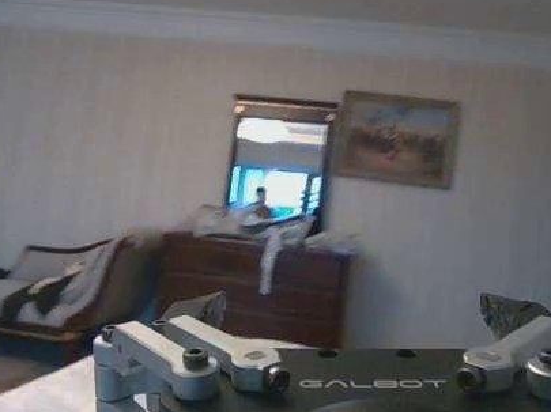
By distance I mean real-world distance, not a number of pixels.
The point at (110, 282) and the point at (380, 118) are 2.06 m apart.
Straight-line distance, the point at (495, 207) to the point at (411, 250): 0.66 m.
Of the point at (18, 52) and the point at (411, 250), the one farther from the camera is the point at (18, 52).
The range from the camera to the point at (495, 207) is 3.55 m.
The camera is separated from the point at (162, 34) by 4.05 m.
